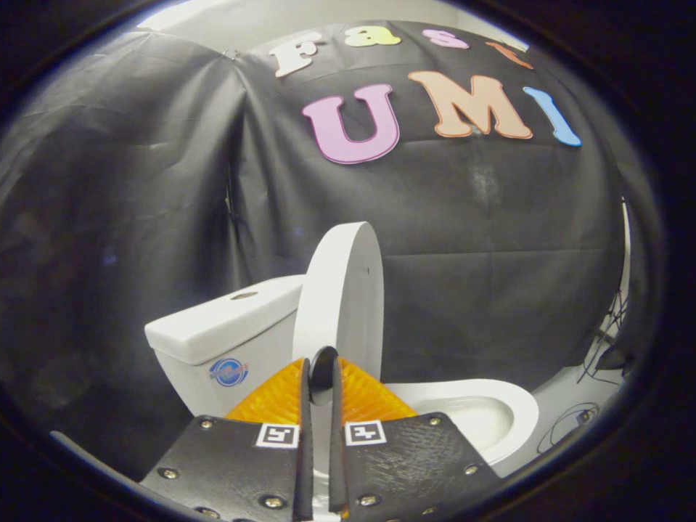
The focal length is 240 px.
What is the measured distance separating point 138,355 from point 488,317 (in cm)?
101.8

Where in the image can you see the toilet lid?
[339, 303]

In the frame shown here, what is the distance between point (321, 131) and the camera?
2.244 feet

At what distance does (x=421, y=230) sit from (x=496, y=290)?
0.961ft

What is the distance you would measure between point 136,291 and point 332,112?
888mm

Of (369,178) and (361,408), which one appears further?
(369,178)

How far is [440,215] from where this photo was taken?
0.60 metres

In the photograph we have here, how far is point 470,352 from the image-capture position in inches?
23.99

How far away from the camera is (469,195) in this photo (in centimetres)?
56.9

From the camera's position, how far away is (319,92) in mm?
666

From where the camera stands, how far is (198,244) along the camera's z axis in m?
0.61

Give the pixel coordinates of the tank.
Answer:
(220, 322)

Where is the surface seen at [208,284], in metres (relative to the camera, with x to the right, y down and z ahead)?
(-0.424, 0.079, 0.636)

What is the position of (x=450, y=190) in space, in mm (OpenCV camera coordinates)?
(283, -221, 585)

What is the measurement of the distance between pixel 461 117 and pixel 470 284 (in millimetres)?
570

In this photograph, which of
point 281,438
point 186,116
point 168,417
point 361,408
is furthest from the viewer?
point 186,116

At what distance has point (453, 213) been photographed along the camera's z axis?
591 mm

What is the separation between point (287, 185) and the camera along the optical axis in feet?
2.44

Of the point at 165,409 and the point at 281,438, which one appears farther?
the point at 165,409
